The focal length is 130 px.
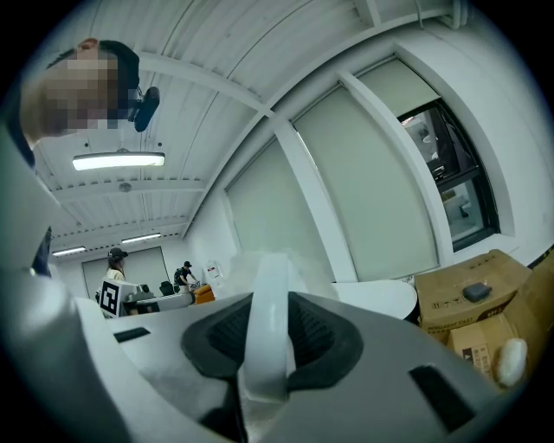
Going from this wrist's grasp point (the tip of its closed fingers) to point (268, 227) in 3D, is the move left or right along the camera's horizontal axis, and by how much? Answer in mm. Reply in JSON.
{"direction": "left", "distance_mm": 127}

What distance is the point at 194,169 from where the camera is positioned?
6.461 feet

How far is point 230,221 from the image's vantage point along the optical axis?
7.639 feet

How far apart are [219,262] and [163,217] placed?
2101mm

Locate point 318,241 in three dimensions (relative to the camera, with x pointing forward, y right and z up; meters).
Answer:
(1.447, 0.468, -0.187)

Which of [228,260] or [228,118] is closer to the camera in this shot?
[228,118]

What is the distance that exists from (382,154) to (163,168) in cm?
284.6

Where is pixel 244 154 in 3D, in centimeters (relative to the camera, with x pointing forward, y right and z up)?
(177.7, -49.9, 106.2)

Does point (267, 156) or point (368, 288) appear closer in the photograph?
point (368, 288)

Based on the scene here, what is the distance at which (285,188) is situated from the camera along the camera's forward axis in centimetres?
163.8

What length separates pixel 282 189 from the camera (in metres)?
1.67

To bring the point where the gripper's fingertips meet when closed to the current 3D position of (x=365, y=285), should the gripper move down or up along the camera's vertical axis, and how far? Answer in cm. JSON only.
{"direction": "down", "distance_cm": 49.1}

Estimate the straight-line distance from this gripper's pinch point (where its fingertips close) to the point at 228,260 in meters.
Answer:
2.62

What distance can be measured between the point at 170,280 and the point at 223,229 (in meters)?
3.16

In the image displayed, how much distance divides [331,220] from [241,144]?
1.72 meters

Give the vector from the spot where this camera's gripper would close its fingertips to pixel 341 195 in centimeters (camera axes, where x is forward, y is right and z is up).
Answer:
(111.7, 64.6, 35.1)

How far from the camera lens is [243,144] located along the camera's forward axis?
176.7 cm

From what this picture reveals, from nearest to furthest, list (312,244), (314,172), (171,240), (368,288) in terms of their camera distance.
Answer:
(368,288) → (314,172) → (312,244) → (171,240)

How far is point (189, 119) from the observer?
1.14 meters

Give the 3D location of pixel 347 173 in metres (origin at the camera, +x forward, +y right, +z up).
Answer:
(1.153, 0.687, 0.515)

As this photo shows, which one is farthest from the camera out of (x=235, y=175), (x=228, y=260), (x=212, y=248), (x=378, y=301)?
(x=212, y=248)

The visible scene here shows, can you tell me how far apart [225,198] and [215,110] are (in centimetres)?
153.0

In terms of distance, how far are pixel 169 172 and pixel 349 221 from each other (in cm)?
270.9

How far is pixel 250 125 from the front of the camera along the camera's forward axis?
142.1 centimetres

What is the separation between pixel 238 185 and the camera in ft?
7.29

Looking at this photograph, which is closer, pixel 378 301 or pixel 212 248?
pixel 378 301

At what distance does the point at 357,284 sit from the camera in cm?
104.7
